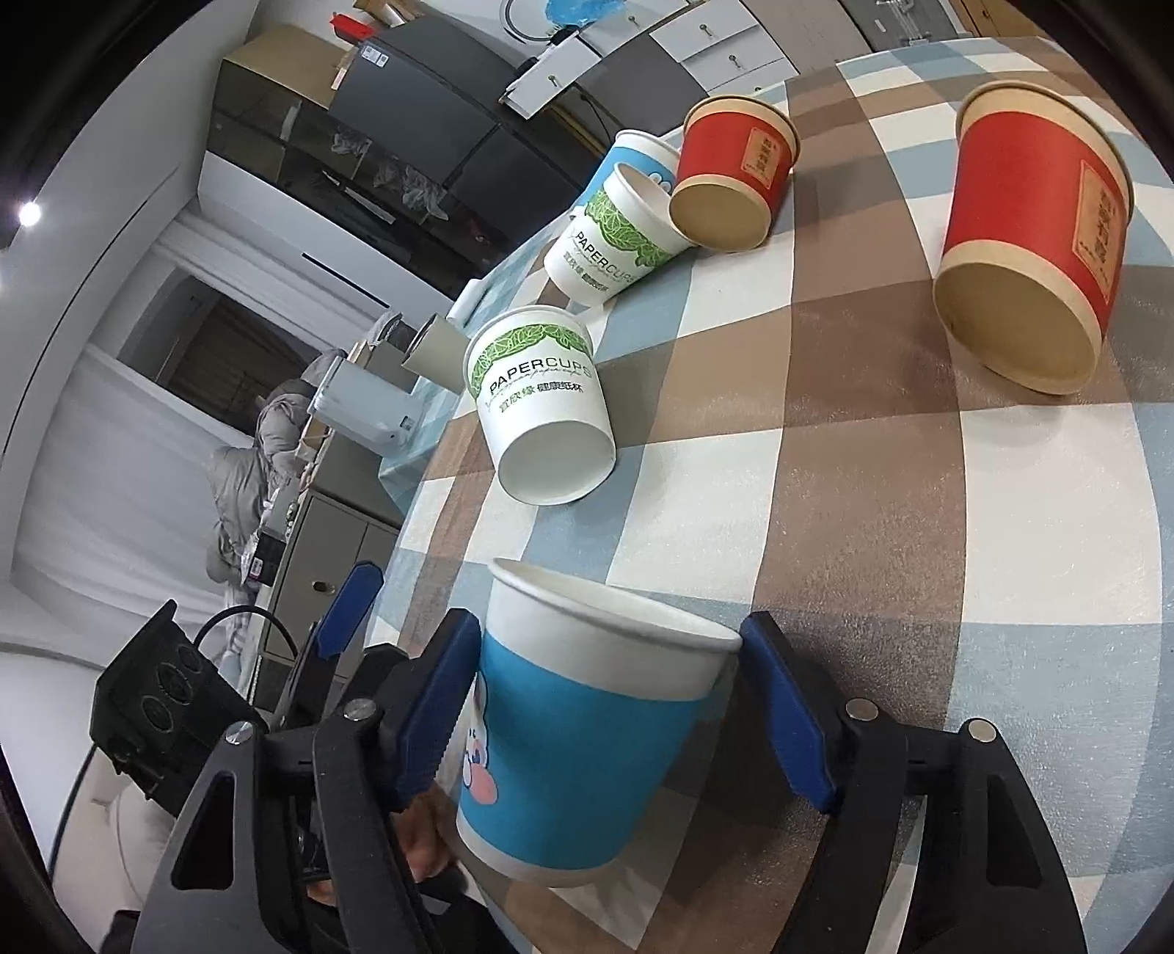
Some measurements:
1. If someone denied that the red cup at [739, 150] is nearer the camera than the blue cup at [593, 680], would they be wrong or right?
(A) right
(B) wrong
A
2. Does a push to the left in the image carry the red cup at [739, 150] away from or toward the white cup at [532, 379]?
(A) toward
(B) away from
A
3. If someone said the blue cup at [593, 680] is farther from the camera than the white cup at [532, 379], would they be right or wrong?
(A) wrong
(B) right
A
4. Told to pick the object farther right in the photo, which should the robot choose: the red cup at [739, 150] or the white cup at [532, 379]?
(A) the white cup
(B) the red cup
B
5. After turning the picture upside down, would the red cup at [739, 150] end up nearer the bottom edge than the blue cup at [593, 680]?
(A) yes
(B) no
A
